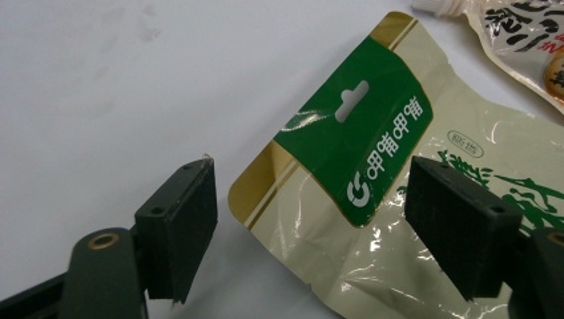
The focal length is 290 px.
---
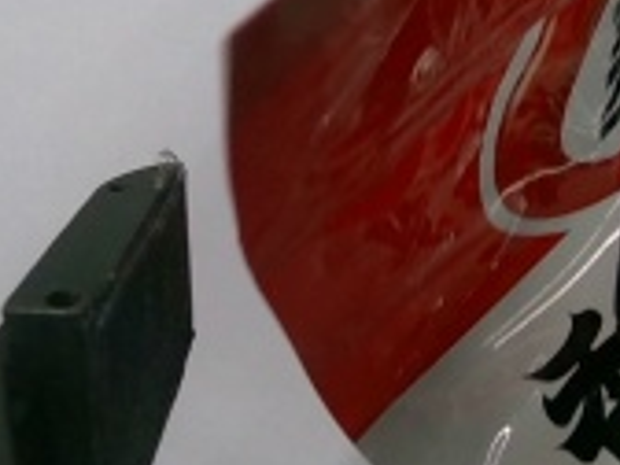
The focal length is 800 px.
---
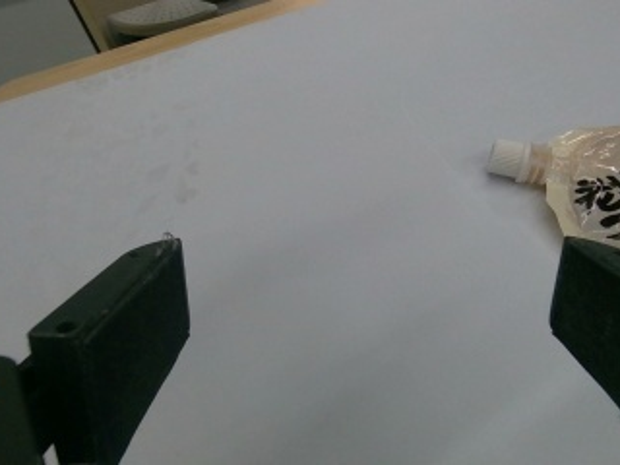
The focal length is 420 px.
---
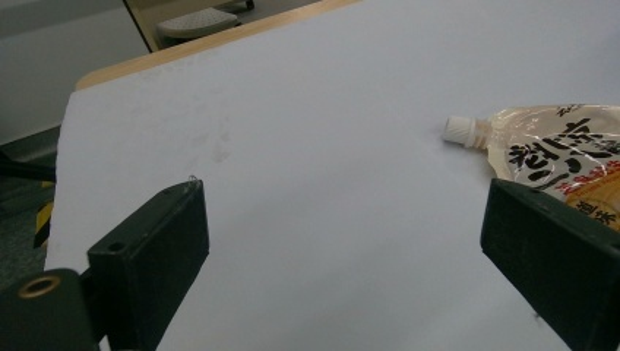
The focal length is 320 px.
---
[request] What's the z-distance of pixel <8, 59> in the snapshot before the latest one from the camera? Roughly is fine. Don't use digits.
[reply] one hundred fifteen centimetres
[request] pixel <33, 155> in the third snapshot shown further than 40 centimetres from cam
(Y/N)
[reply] N
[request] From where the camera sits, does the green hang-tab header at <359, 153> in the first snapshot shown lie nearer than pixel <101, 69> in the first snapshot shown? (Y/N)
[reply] Y
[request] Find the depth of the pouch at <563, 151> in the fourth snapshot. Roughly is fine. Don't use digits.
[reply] nineteen centimetres
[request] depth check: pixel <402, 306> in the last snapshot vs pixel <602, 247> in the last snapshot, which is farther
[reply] pixel <402, 306> in the last snapshot
